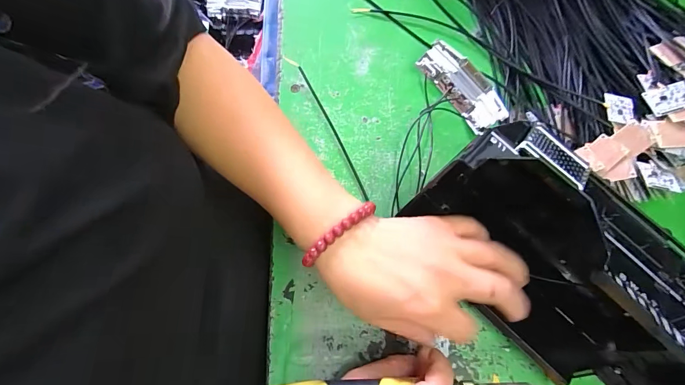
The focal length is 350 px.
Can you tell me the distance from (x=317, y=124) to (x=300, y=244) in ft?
0.480

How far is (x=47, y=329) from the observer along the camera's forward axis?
14.0cm

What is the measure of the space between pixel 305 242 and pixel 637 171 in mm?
286

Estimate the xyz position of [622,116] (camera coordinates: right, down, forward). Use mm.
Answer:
(251, -68, 315)

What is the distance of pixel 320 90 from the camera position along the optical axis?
35.6 centimetres

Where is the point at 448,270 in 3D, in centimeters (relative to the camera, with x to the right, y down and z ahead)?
(6.8, 5.0, 22.4)

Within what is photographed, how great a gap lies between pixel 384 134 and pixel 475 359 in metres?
0.217

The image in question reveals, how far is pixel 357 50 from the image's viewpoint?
367 mm

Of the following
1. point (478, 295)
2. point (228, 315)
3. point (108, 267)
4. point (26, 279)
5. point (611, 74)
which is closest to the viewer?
point (26, 279)

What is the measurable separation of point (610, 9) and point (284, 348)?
0.449 m

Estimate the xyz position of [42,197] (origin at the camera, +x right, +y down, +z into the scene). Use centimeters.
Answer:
(-12.0, 0.2, 14.0)

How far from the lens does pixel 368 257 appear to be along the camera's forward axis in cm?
23.2

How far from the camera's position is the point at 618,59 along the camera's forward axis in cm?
33.2

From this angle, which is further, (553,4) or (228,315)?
(553,4)

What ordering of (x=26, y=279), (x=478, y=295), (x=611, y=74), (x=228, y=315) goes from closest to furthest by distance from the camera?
1. (x=26, y=279)
2. (x=478, y=295)
3. (x=228, y=315)
4. (x=611, y=74)

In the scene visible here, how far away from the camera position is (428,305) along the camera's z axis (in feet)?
0.711

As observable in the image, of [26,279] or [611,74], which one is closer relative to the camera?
[26,279]

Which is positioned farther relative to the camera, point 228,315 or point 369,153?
point 369,153

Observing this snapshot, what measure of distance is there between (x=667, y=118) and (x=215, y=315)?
1.374ft

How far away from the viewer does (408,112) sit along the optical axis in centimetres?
35.1

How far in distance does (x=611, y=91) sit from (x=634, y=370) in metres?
0.241

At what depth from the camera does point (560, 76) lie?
0.348m

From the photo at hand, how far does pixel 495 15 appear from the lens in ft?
1.184
